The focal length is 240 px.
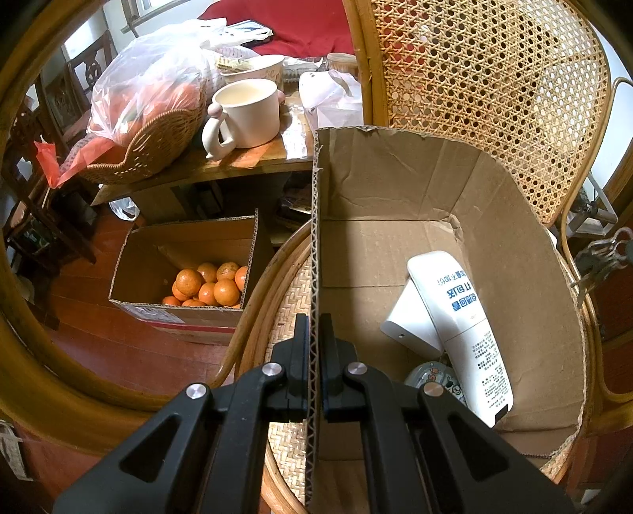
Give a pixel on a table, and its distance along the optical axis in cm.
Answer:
(245,162), 32.7 cm

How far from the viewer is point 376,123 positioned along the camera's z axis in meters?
0.223

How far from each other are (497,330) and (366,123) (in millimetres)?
234

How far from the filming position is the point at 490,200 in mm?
169

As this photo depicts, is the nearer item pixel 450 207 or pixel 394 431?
pixel 394 431

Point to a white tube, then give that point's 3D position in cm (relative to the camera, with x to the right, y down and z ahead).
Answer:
(463, 328), at (9.8, 4.6, 13.3)

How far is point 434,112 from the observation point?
8.08 inches

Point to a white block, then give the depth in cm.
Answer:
[412, 328], 15.7 cm

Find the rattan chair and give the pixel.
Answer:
(487, 79)

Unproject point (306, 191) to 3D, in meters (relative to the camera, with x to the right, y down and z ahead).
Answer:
(-0.016, -0.147, 0.527)

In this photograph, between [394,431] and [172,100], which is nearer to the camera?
[394,431]

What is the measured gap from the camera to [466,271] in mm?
207

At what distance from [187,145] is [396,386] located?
1.324 ft

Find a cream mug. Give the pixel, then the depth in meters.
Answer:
[249,115], 0.289 meters

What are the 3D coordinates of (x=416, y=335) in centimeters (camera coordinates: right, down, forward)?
(7.2, 5.4, 15.5)

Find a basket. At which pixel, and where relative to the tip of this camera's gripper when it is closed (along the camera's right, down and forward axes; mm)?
(150, 142), offset (-212, -186, 110)

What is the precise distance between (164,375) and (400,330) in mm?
774

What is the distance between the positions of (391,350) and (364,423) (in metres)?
0.128

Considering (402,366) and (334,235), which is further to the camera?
(334,235)

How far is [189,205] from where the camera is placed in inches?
17.71

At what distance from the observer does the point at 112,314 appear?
71.4 centimetres

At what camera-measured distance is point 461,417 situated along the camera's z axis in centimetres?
5.0

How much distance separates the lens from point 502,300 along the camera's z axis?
5.98 inches
